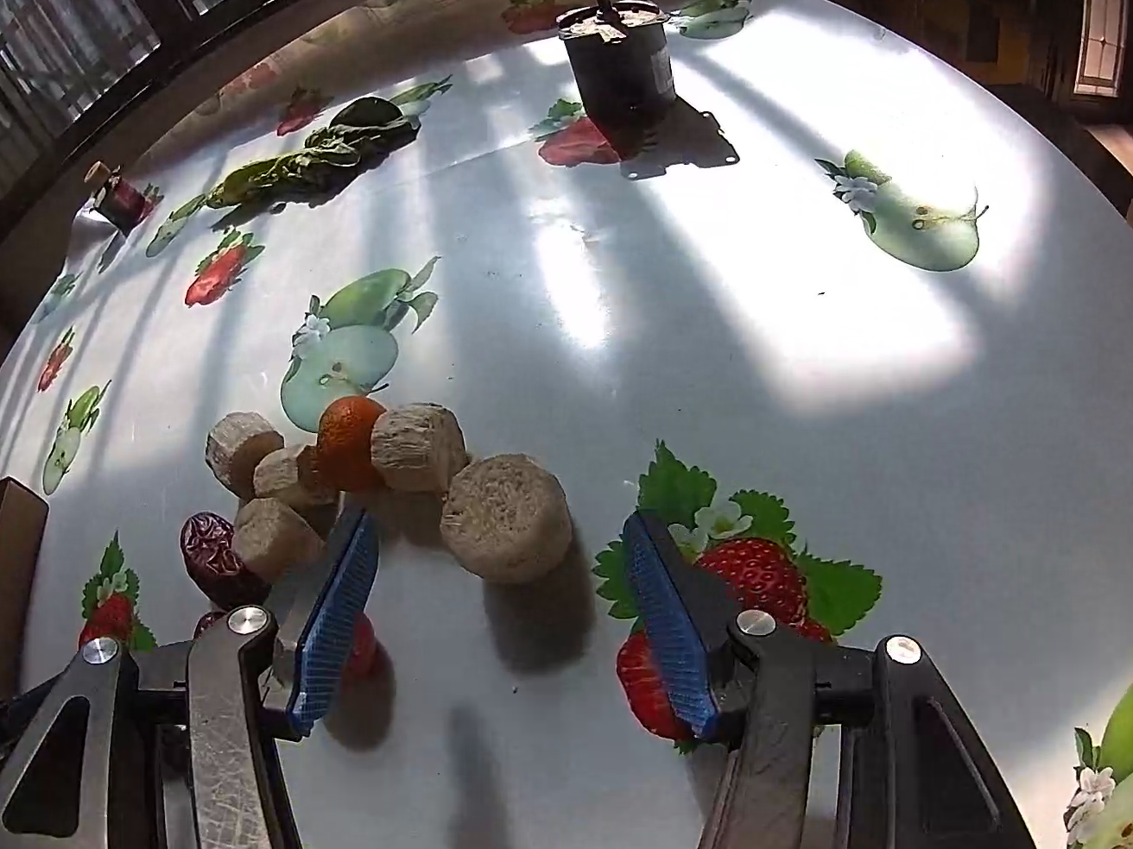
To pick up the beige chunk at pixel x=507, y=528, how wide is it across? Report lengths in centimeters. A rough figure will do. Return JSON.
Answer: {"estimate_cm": 3}
